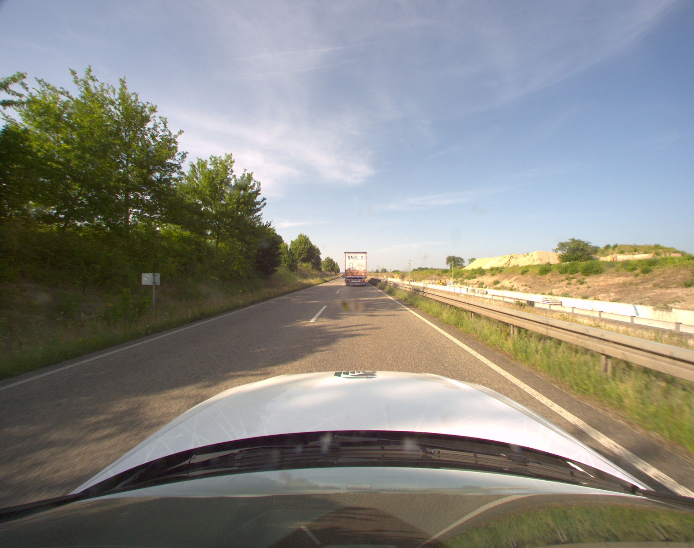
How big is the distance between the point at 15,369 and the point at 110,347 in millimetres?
1548

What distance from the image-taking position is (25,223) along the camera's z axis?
7855 mm

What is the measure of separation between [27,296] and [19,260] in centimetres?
172

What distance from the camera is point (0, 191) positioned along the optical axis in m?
7.82

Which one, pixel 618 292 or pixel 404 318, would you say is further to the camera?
pixel 618 292

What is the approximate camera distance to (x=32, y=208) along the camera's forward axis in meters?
7.72

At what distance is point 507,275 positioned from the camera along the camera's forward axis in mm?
79146

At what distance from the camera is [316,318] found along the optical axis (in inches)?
353

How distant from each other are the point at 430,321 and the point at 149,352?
23.4 feet

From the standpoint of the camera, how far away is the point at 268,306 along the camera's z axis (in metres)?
12.6

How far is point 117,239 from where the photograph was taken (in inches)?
465

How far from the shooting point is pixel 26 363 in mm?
4480

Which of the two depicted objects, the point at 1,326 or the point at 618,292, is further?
the point at 618,292

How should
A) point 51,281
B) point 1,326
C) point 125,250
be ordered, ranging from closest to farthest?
point 1,326 → point 51,281 → point 125,250

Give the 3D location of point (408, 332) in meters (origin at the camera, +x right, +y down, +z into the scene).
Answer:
(1.46, 1.51, 6.64)

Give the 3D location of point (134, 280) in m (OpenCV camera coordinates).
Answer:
(-8.67, 0.31, 10.37)

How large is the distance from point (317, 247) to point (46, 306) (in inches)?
2624

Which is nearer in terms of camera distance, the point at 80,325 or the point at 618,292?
the point at 80,325

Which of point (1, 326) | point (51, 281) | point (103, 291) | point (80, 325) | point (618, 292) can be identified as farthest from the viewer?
point (618, 292)

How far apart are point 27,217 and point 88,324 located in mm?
4131

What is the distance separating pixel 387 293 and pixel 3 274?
57.9 feet

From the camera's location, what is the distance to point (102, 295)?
9747 millimetres

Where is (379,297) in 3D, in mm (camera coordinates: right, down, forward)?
(1772, 1590, 16680)
